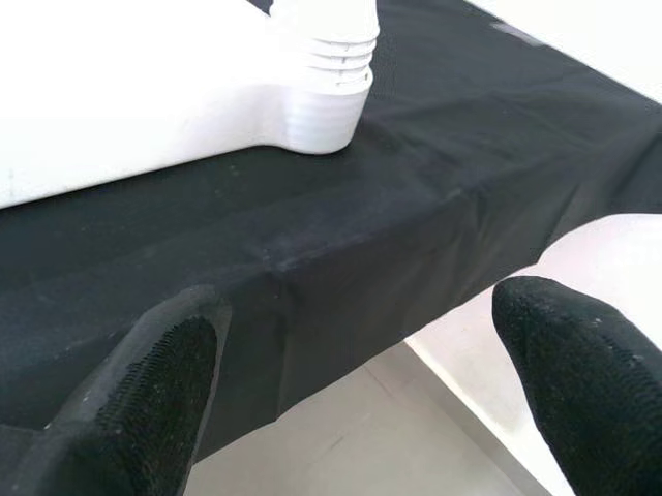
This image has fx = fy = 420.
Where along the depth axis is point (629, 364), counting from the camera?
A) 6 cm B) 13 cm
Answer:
A
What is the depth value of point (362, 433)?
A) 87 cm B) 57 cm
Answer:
A
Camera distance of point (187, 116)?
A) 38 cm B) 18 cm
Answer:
B
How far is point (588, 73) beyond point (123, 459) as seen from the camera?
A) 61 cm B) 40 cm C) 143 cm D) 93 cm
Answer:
B
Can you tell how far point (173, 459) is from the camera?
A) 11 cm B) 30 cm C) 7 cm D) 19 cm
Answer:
C
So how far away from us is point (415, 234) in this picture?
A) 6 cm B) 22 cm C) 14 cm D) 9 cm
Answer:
B
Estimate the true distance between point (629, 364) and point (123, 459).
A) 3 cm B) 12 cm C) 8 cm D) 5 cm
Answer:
C
